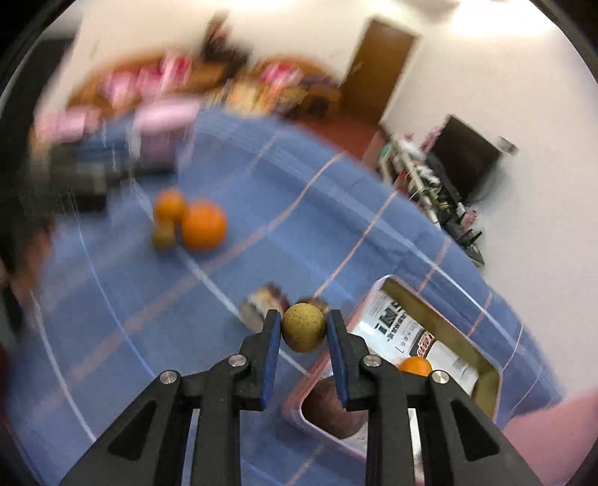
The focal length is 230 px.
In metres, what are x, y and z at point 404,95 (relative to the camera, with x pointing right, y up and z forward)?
(1.661, 2.608, 2.730)

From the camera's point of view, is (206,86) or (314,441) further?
(206,86)

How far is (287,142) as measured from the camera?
0.997ft

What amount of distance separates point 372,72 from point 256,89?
259.2 cm

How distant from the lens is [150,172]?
0.119 meters

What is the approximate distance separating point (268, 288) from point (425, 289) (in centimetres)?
17.9

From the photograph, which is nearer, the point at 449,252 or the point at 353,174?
the point at 449,252

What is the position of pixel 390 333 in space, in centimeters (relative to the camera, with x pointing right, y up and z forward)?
(9.3, -7.9, 21.7)

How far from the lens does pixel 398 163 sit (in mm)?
1797

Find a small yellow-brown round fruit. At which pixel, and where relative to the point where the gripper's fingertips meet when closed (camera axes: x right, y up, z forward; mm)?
(304, 327), offset (0, 2, -19)

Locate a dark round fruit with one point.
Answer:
(329, 408)

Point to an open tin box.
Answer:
(486, 389)

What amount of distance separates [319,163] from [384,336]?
0.227 meters

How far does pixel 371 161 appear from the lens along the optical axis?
95.94 inches

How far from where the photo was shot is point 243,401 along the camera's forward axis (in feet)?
0.206

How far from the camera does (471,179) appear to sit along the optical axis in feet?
3.596

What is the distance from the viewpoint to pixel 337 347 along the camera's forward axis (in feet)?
0.290

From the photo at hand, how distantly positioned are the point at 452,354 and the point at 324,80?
3.652 metres

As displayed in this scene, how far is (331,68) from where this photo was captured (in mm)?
2886

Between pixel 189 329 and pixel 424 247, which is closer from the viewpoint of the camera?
pixel 189 329
